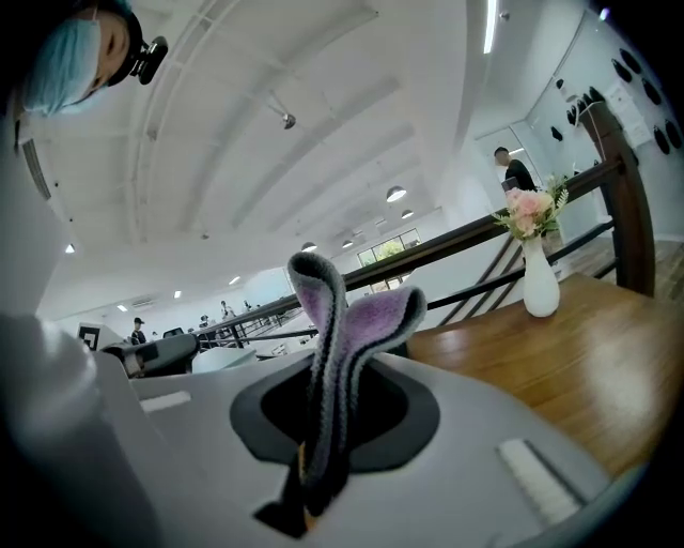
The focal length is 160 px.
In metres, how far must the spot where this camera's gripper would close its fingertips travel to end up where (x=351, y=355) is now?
0.031

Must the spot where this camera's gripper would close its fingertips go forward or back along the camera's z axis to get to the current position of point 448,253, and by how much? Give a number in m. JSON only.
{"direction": "forward", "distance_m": 0.443}

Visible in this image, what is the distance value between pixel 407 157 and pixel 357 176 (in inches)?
65.41

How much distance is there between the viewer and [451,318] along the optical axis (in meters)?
1.862

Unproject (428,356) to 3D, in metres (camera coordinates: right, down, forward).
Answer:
(0.308, 0.297, 0.484)

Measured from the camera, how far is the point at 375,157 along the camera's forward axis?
13.567ft

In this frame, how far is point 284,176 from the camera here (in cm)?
384.8

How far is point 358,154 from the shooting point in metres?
3.900

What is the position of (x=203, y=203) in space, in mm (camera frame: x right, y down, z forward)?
(-3451, -1713, 3270)

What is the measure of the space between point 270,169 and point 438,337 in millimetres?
4463

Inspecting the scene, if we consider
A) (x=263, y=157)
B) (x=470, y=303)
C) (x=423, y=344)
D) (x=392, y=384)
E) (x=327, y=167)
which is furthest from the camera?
(x=327, y=167)

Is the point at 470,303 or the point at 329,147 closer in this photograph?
the point at 470,303

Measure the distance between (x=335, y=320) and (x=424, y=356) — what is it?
0.575m

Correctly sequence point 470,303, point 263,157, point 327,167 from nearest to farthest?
1. point 470,303
2. point 263,157
3. point 327,167

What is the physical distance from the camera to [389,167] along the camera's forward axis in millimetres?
4452

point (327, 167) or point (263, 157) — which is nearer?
point (263, 157)

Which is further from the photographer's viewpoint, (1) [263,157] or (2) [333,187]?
(2) [333,187]

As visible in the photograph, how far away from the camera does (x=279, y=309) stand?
3.463 ft

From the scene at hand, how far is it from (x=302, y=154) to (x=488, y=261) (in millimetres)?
4241

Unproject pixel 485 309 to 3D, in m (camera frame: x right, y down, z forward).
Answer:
(2.018, 0.533, 1.761)

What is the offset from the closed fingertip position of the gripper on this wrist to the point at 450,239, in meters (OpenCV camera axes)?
(0.423, -0.172, 0.427)

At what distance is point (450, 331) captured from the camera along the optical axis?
55.5cm

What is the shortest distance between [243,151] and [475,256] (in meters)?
4.444

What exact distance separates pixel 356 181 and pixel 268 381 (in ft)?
18.506

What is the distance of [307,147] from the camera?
10.526ft

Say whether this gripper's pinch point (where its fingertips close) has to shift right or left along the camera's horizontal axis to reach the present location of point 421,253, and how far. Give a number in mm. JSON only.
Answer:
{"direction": "right", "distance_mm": 326}

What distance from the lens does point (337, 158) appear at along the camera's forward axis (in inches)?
153.18
